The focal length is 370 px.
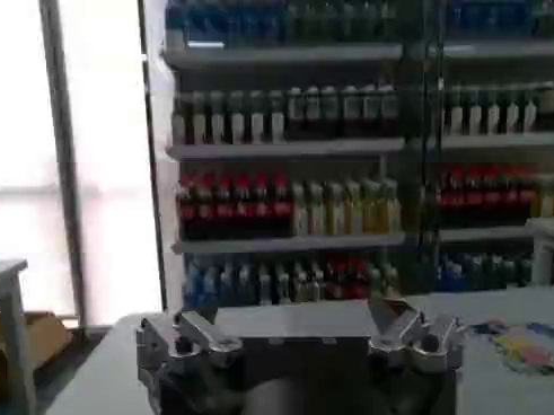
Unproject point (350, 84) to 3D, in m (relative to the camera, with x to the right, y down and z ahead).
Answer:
(0.328, -0.553, 1.675)

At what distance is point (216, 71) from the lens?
152.5 cm

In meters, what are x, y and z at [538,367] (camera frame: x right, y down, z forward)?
(0.321, 0.196, 0.453)

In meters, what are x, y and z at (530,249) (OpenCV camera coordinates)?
(1.091, 0.182, 1.598)

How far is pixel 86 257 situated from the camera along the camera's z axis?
197.9cm

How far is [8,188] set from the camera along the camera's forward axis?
1.93 m

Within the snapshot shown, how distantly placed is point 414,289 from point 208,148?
93.1cm

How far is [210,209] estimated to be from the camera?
53.98 inches

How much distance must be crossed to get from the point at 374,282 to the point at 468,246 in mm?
526

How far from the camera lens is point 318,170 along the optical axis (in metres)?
1.69

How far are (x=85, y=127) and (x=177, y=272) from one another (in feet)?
3.01

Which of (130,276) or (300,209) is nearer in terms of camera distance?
(300,209)

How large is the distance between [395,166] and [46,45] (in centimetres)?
178.7

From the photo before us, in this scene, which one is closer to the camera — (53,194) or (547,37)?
(547,37)

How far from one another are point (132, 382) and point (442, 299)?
518mm

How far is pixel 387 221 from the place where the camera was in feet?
4.67

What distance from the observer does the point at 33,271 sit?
1993 millimetres

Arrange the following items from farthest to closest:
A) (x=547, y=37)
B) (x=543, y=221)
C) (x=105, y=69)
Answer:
(x=105, y=69)
(x=547, y=37)
(x=543, y=221)

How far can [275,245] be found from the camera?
4.501 feet

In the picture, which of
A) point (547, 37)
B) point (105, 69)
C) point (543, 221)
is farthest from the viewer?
point (105, 69)

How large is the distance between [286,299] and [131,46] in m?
1.45

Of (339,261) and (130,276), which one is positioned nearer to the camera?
(339,261)

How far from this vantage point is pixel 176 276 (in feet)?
5.40
